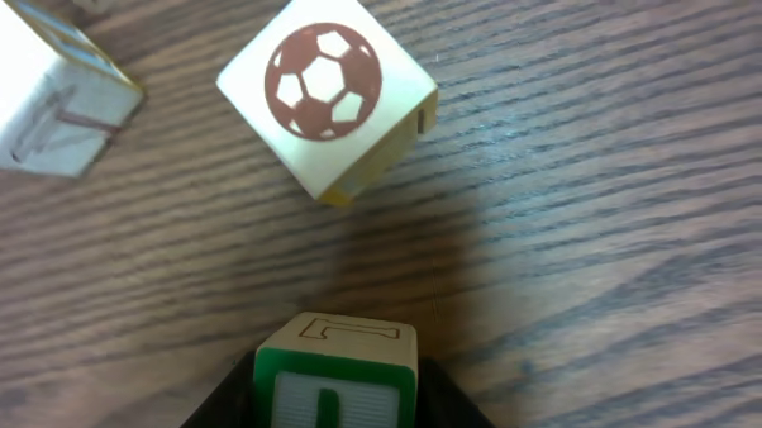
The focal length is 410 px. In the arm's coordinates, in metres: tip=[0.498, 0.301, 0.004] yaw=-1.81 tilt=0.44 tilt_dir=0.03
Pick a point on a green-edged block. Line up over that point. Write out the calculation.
Green-edged block: pixel (336, 347)
Going straight down, the gripper lands at: (352, 377)
Error right in the picture ≈ 0.000 m
Error up in the picture ≈ 0.012 m
Picture right, in the arm's axes = (cos(yaw), sin(yaw)) = (cos(-1.81), sin(-1.81)) = (-0.237, -0.972)
Picture up, in the arm's axes = (-sin(yaw), cos(yaw)) = (0.972, -0.237)
Move = error right × picture right + error up × picture up = 0.000 × (-0.237, -0.972) + 0.012 × (0.972, -0.237) = (0.012, -0.003) m
Target = tip + move = (0.498, 0.301) + (0.012, -0.003) = (0.510, 0.298) m
Distance to move = √(0.012² + (-0.003)²) = 0.012 m
Lined up already (within 0.02 m)? 0.012 < 0.02, so yes
